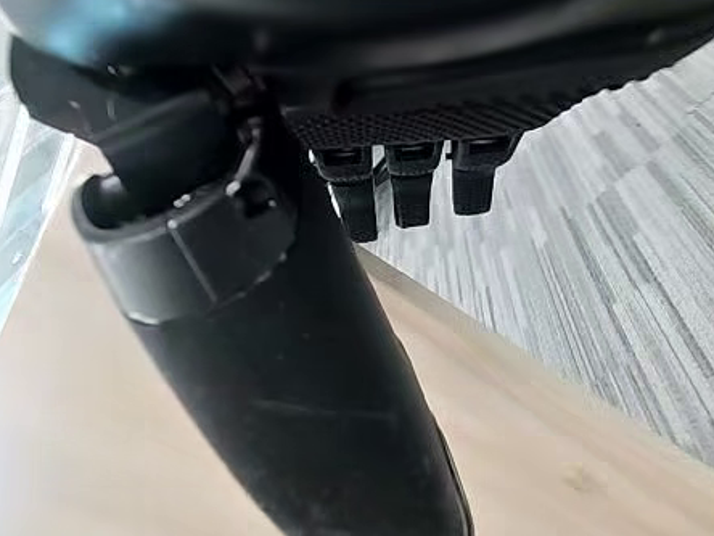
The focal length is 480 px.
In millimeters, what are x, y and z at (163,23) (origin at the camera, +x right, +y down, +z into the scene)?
(-19, -24, 48)

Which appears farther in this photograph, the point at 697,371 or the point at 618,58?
the point at 697,371

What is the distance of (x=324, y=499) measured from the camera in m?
0.081

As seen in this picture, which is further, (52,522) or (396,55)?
(52,522)

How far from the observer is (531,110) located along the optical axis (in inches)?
2.68

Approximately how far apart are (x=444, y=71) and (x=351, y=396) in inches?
1.84

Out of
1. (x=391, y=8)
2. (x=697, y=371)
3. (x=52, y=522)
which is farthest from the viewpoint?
(x=697, y=371)

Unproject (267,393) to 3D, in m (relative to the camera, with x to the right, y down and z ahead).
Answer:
(-0.013, 0.018, 0.069)

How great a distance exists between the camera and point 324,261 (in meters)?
0.066

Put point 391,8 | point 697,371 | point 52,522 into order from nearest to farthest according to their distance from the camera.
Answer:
point 391,8 < point 52,522 < point 697,371

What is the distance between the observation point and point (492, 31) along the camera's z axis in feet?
0.163

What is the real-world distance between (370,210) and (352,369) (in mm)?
96

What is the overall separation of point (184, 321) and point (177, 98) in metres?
0.027

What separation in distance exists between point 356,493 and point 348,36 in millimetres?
69

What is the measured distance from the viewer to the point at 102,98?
0.182 ft

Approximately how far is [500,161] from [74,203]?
105 millimetres

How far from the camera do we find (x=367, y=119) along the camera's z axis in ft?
0.216

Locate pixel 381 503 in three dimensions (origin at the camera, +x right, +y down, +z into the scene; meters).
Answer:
(0.004, 0.040, 0.083)

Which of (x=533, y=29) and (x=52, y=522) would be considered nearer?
(x=533, y=29)

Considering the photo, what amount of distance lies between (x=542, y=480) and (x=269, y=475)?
0.523 ft

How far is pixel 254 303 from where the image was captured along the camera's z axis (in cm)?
6.3

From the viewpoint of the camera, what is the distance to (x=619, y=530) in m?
0.210

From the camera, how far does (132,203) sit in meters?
0.060
